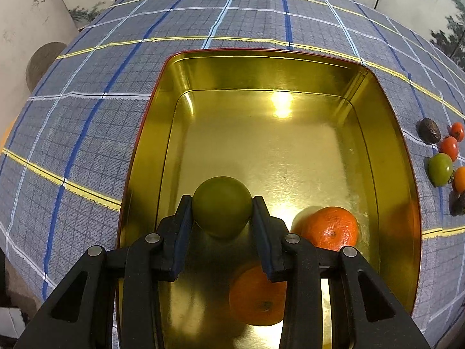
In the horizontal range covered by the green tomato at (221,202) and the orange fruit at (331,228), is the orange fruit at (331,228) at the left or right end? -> right
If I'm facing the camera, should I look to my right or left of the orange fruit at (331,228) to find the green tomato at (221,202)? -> right
